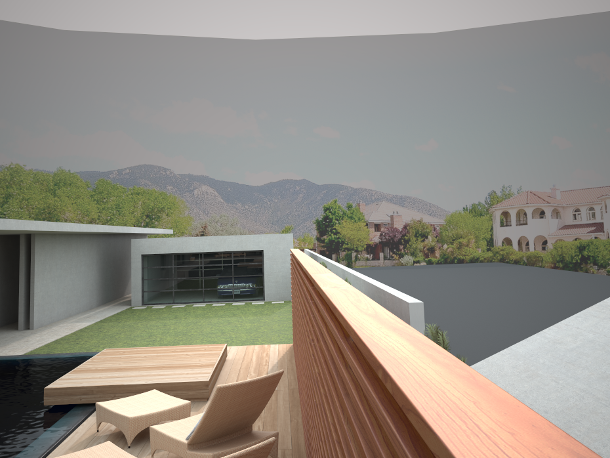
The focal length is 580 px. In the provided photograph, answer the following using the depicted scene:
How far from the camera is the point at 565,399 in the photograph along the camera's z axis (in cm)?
850

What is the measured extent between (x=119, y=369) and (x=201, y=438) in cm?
356

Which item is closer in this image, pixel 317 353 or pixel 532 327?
pixel 317 353

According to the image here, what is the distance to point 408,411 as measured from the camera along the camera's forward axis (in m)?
0.87

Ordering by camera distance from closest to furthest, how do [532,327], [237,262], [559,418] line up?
[559,418]
[532,327]
[237,262]

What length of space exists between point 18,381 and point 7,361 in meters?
1.80

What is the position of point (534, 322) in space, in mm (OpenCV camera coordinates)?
(7663, 3101, 19881)

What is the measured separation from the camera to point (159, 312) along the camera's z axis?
22.2 meters

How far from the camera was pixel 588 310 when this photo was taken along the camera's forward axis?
37.4ft

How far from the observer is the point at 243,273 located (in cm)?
2476

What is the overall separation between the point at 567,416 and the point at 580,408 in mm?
230

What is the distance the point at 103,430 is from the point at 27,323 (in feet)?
46.2

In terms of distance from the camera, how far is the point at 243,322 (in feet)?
60.6

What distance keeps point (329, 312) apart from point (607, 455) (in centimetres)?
585

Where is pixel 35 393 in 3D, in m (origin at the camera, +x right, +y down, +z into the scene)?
(-3.64, 2.20, 8.03)

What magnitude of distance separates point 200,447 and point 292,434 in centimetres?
123

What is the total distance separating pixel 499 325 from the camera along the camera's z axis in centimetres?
1945

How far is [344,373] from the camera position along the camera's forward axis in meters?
1.78

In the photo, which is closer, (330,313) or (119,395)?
(330,313)

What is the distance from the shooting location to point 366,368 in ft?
4.74

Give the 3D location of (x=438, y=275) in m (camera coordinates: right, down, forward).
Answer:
(9.40, 3.27, 41.51)

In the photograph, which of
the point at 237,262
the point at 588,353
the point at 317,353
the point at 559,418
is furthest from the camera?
the point at 237,262

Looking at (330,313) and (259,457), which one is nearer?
(330,313)
